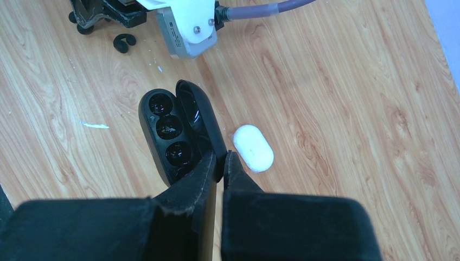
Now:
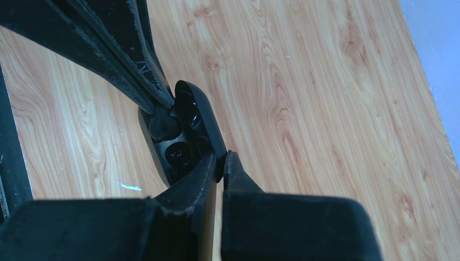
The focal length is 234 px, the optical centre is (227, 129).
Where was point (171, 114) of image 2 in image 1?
moved
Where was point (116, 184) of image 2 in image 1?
[78, 124]
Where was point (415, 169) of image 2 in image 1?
[407, 80]
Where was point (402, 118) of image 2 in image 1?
[391, 27]
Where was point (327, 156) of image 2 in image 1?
[313, 74]
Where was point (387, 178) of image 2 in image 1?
[378, 92]
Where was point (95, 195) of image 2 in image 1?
[56, 139]
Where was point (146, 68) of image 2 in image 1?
moved
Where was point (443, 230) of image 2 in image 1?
[438, 140]
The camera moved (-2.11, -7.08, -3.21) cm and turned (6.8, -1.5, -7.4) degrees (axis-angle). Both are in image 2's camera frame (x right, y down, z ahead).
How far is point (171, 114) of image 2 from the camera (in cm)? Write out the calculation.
In image 1: it moved, so can't triangulate
Depth ≈ 13.9 cm
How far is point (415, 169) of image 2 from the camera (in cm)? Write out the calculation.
In image 1: (407, 80)
Lens distortion: small
Corrected for the turn = (407, 80) rotated by (-6.8, 1.5, 7.4) degrees = (418, 132)
Parallax in y = 132 - 169 = -37 px
Pixels from centre = 132 - 129 = 3 px
Depth = (focal length · move down - pixels from centre · move ahead) / parallax = (234 · (-7.08) - 3 · (-3.21)) / (-37) = (-1656.72 - (-9.63)) / (-37) = -1647.09 / (-37) = 44.5 cm
